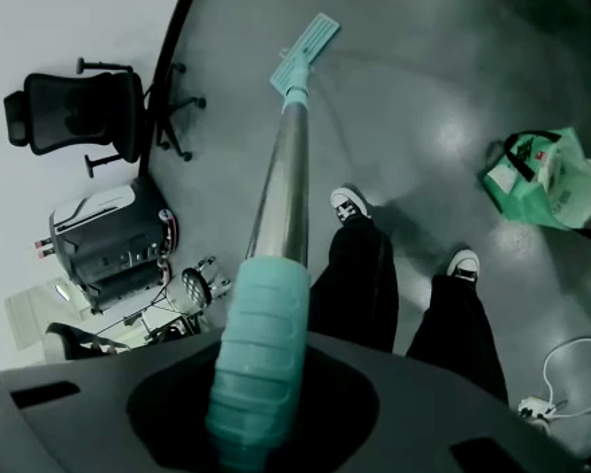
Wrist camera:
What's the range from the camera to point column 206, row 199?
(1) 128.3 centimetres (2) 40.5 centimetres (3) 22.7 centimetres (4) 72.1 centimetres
1
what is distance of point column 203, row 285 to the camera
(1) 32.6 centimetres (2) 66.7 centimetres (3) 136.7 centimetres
3
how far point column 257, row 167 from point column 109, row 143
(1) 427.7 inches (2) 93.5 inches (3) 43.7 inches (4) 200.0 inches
3
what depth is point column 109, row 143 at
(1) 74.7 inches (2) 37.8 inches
2
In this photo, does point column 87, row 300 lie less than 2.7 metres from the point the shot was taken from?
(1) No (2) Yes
2
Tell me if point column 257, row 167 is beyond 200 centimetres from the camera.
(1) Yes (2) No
2
